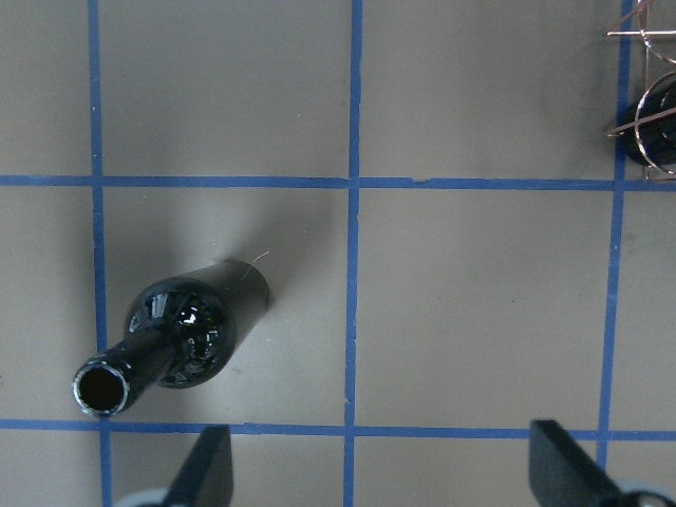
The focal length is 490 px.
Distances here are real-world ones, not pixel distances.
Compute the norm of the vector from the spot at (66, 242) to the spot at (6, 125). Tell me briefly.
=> ~122 mm
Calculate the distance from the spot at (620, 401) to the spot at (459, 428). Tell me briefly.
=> Straight line: 155 mm.
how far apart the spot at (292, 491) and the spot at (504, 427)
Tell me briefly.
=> Just about 217 mm.
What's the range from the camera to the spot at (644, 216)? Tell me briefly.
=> The depth is 451 mm.
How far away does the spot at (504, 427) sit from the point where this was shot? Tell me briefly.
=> Somewhere near 471 mm.
